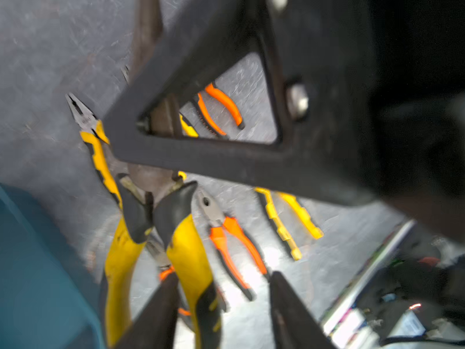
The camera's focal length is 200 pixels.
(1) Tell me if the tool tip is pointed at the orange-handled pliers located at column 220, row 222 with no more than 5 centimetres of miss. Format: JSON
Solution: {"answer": false}
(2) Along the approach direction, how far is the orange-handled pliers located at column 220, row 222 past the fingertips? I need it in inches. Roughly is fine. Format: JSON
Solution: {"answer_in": 6}
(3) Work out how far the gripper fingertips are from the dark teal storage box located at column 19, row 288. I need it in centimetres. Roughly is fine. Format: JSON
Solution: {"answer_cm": 29}
